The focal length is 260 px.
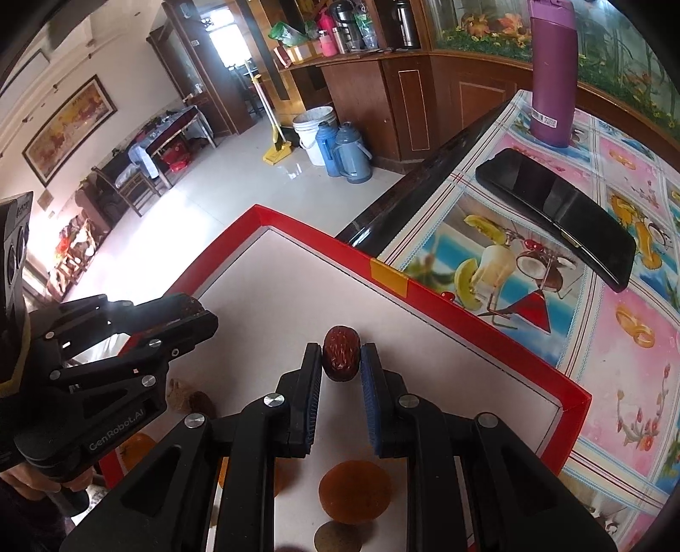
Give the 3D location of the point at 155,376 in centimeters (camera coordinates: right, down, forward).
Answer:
(-8.2, 4.2, 9.1)

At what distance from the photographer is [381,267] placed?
13.6 cm

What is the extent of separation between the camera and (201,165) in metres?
2.63

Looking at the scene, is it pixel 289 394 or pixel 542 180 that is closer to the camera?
pixel 289 394

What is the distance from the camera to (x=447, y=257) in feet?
0.56

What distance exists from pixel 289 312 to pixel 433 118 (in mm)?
1387

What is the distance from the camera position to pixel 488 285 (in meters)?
0.15

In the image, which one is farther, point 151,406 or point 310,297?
point 310,297

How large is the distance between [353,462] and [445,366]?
0.217 feet

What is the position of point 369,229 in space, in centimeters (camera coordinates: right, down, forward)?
(2.5, -4.2, 19.9)

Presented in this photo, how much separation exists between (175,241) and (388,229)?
2.11m

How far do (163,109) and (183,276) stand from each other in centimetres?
503.6

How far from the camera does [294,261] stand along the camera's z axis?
0.626 feet

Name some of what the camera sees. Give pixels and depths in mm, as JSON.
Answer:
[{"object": "redder date", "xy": [341, 358], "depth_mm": 111}]

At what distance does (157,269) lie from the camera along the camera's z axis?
1.67 metres

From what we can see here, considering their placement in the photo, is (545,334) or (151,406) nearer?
(151,406)

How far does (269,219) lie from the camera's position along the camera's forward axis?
0.20 metres

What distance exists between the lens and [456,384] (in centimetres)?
11.5
